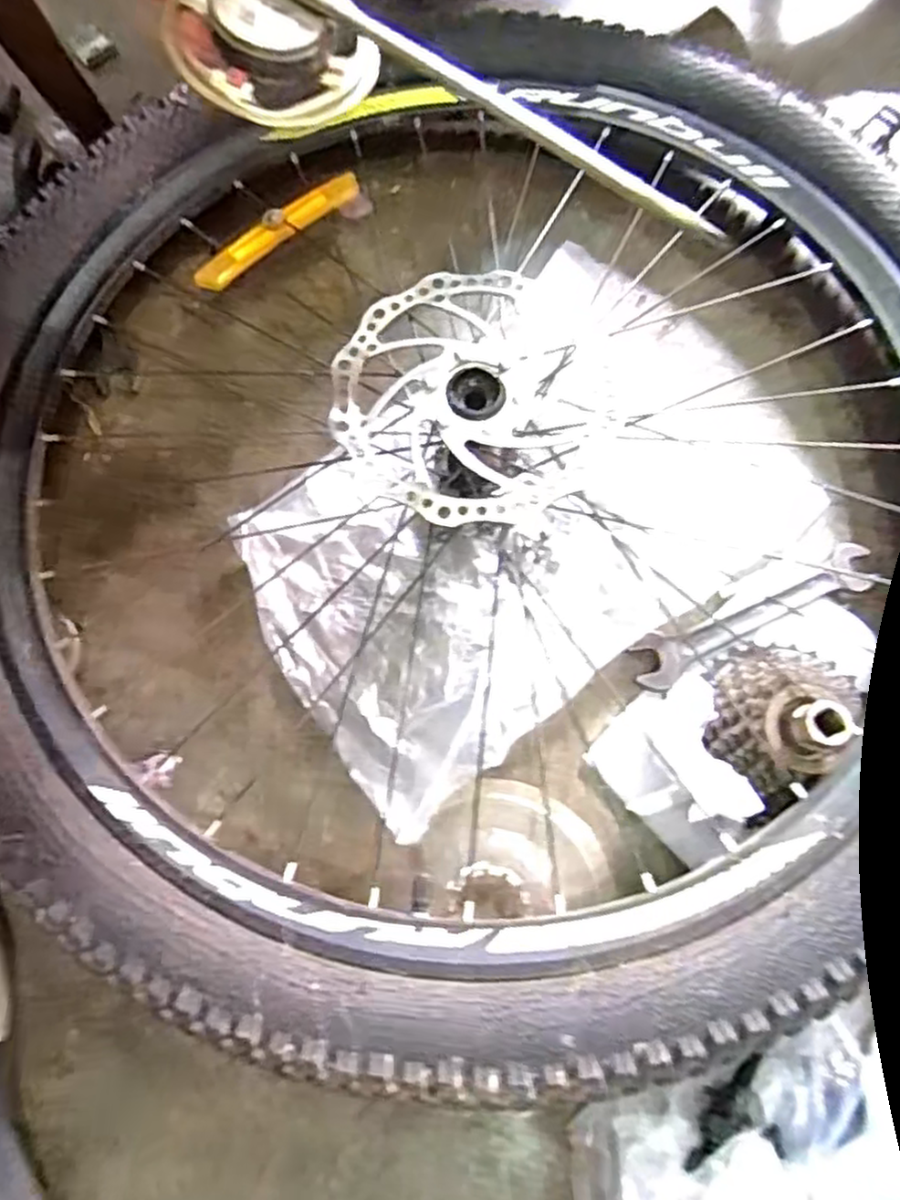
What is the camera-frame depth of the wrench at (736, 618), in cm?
43.3
